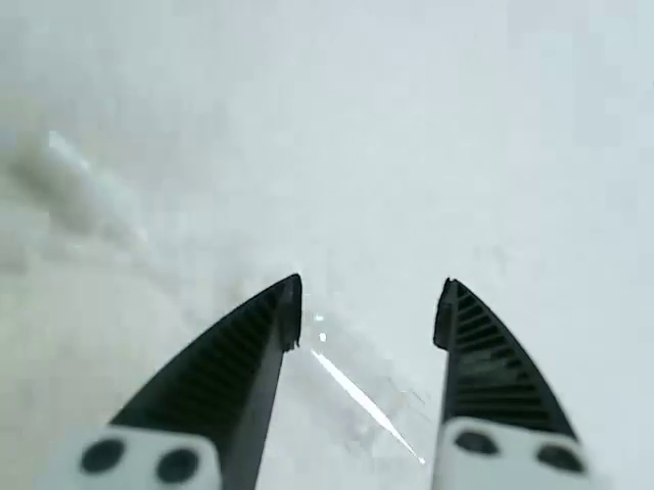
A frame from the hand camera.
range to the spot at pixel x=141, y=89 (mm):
250
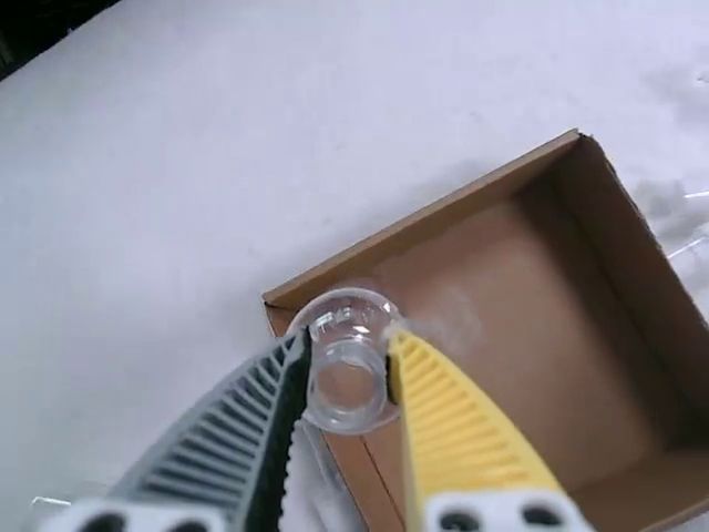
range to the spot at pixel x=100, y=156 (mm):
303
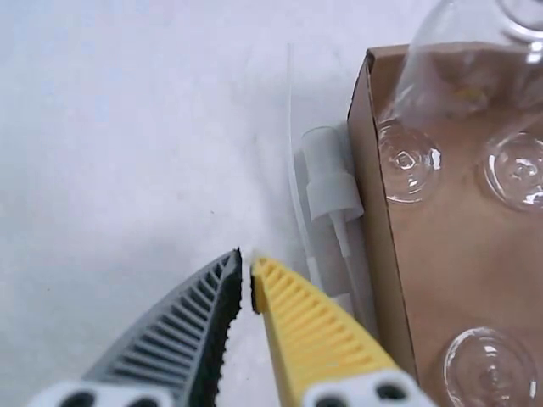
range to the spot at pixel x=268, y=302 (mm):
109
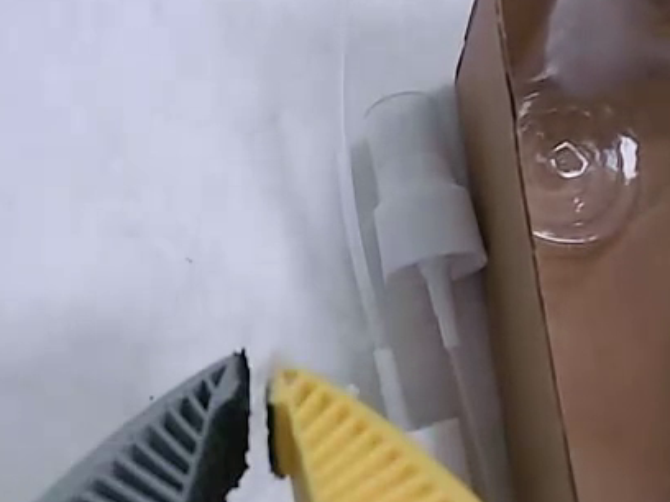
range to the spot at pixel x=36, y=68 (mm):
193
